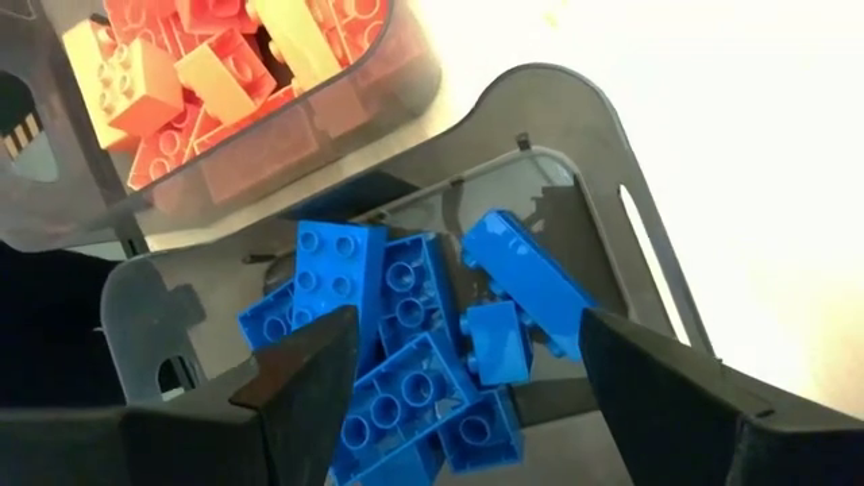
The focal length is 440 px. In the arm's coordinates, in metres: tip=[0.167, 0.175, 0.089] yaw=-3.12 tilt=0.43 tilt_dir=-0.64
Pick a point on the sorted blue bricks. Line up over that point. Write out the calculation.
Sorted blue bricks: at (392, 353)
Where the gripper would land: (519, 279)
Gap right in the image ≈ -0.054 m
Gap up in the image ≈ -0.036 m
Image right, in the arm's axes = (cos(yaw), sin(yaw)) = (cos(-3.12), sin(-3.12)) = (-1.000, -0.022)
Image up, in the arm's axes = (-sin(yaw), cos(yaw)) = (0.022, -1.000)
Move = gap right × image right + gap up × image up = -0.054 × (-1.000, -0.022) + (-0.036) × (0.022, -1.000) = (0.053, 0.037) m
New position = tip + move = (0.167, 0.175) + (0.053, 0.037) = (0.220, 0.212) m
Length of the move = √(0.053² + 0.037²) = 0.065 m
Lined up to begin with (within 0.02 m)? 0.065 ≥ 0.02, so no
